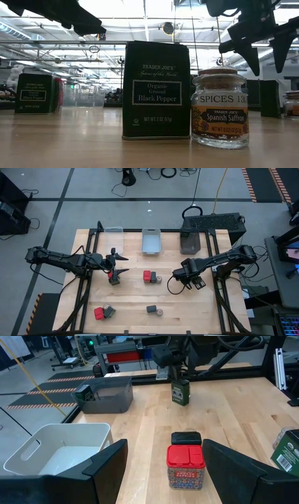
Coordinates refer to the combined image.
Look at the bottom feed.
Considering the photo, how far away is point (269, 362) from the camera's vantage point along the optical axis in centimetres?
58.0

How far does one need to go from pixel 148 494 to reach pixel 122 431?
21.4 centimetres

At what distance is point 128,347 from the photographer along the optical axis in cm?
214.8

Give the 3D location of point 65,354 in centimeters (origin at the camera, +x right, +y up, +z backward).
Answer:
(-258.4, 202.0, -454.1)

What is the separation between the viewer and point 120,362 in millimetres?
2369

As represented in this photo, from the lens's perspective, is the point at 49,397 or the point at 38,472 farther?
the point at 49,397

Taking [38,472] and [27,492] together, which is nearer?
[27,492]

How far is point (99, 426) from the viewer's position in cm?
36.7

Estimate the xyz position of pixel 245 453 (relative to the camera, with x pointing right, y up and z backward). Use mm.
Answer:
(215, -73, -341)

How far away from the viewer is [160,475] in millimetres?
325

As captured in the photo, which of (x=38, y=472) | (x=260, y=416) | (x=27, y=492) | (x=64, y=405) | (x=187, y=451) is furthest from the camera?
(x=64, y=405)

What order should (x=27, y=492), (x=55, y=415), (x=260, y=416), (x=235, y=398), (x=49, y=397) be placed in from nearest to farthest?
(x=27, y=492), (x=260, y=416), (x=235, y=398), (x=55, y=415), (x=49, y=397)

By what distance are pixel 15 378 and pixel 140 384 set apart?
16.101 feet

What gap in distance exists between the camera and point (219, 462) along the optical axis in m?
0.085

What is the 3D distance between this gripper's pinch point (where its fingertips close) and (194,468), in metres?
0.163

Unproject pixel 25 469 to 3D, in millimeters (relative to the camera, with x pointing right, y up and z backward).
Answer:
(-280, -107, -333)

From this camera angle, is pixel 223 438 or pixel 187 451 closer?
pixel 187 451

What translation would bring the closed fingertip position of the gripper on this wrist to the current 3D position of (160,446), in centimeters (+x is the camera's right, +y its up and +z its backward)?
(1.5, -4.5, -28.1)

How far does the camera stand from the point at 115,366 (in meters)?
2.868

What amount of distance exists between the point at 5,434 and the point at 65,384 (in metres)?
1.546

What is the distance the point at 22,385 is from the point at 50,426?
4243 millimetres

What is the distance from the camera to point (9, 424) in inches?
88.13

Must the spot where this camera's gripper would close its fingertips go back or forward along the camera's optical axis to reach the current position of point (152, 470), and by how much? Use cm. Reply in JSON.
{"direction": "forward", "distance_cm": 22.9}

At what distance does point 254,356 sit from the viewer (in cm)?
82.6

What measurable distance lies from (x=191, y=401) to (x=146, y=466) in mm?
299

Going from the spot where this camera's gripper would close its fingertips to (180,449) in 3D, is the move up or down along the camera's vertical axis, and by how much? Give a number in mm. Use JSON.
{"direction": "down", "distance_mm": 32}

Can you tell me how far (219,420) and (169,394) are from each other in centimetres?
22.0
